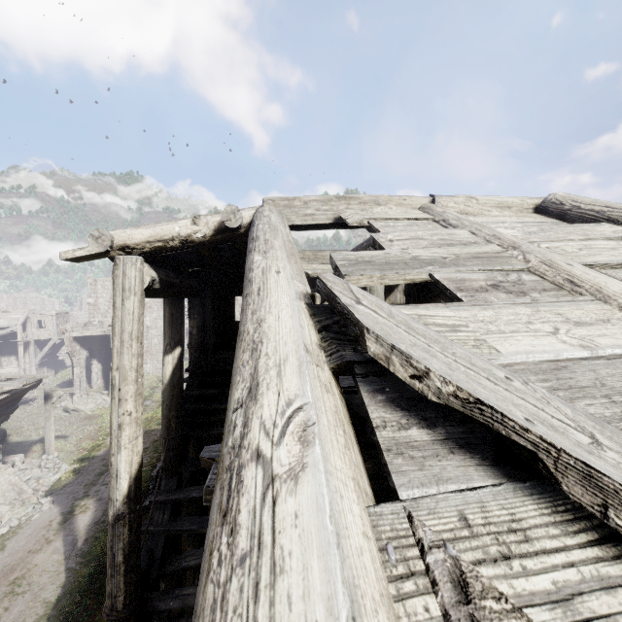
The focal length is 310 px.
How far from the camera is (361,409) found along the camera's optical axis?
118 inches

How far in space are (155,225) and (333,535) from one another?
4837mm

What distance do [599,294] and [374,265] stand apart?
1680mm

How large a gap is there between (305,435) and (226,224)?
401 centimetres

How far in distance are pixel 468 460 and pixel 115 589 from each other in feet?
18.9

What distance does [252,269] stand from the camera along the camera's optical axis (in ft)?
8.88

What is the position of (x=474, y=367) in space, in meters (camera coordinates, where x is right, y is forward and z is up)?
(0.70, 1.33, -0.24)

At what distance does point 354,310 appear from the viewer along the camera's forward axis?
61.8 inches

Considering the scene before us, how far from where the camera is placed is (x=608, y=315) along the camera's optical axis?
2098mm

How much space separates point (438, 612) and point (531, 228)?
14.0ft

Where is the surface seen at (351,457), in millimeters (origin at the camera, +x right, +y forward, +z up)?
(142, 1096, -515)

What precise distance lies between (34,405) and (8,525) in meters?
17.7

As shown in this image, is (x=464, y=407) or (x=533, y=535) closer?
(x=533, y=535)

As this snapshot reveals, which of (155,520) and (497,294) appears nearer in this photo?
(497,294)

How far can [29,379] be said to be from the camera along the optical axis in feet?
47.2

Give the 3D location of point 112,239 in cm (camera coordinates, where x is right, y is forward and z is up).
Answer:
(-281, 439, 101)

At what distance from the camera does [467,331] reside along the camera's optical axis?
187 centimetres

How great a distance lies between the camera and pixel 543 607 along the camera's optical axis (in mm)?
751

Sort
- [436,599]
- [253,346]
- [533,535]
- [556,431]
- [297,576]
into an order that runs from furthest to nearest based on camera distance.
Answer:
[253,346]
[556,431]
[533,535]
[436,599]
[297,576]

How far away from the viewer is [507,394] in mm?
1184

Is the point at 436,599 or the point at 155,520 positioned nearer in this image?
the point at 436,599

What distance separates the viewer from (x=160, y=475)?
6148 millimetres

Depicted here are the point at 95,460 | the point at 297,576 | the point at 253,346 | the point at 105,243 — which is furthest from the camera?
the point at 95,460
